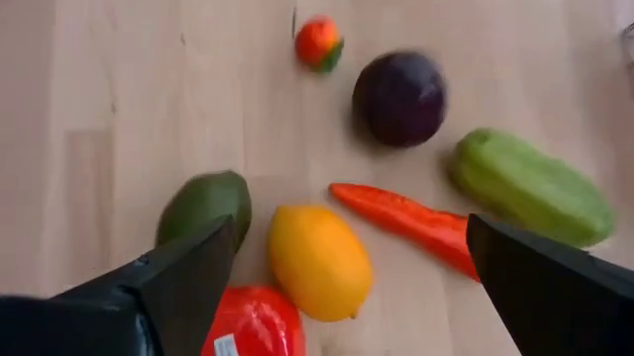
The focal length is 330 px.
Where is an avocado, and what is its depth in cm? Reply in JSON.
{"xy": [206, 206], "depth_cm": 18.1}
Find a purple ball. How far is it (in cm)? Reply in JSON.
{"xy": [398, 97], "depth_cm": 19.6}
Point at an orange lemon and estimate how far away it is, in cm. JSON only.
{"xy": [319, 259], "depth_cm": 17.8}
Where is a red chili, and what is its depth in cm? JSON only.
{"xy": [406, 222], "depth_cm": 21.4}
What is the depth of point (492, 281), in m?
0.094
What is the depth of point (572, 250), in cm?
8.1
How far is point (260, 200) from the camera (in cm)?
22.9
